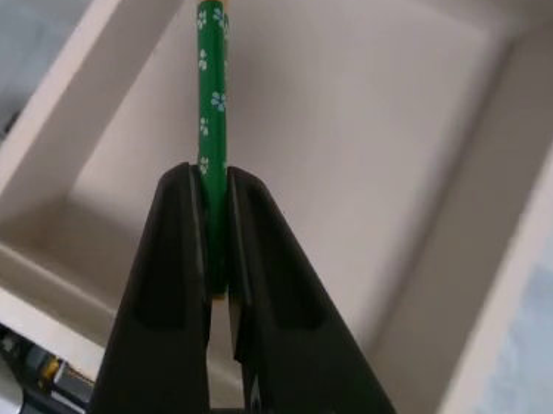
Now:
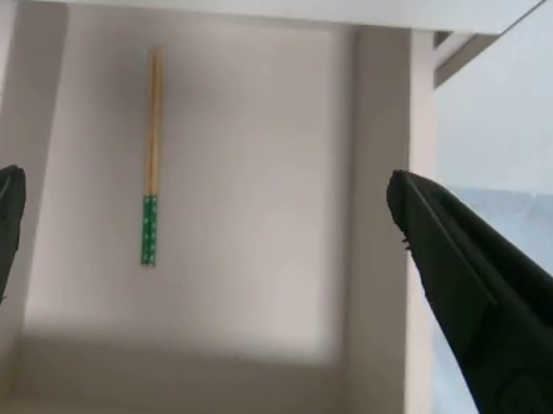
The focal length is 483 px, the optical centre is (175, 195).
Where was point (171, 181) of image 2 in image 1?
[267, 113]
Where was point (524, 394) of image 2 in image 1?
on the gripper
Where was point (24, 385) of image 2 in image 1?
[47, 247]
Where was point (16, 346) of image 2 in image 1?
[56, 205]
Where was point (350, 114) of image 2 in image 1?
[472, 119]
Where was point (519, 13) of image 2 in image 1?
out of view
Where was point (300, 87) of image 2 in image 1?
[432, 73]
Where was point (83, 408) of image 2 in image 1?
[95, 291]
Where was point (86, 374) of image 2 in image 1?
[109, 262]
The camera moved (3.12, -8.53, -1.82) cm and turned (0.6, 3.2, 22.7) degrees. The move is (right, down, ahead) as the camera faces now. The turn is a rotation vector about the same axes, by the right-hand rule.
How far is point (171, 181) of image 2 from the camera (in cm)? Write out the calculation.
In image 1: (267, 113)
Lens distortion: small
With the camera's turn undone = (267, 113) rotated by (-0.6, -3.2, -22.7) degrees = (203, 95)
Disparity in y = 95 - 181 = -86 px
Pixels from centre = 95 - 195 = -100 px
Depth = (focal length · move down - pixels from centre · move ahead) / disparity = (483 · (-8.53) - (-100) · (-1.82)) / (-86) = (-4119.99 - 182) / (-86) = -4301.99 / (-86) = 50.0 cm
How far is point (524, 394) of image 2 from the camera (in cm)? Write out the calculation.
In image 1: it moves with the camera, so can't triangulate
Estimated depth ≈ 7.8 cm
